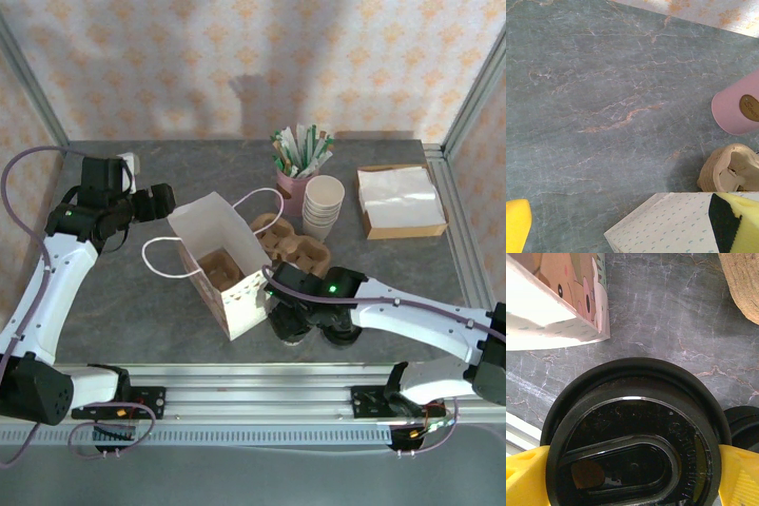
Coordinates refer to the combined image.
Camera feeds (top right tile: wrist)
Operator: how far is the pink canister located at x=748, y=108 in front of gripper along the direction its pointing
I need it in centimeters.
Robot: 27.7 centimeters
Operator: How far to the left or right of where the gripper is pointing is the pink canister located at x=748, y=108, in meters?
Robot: 0.229 meters right
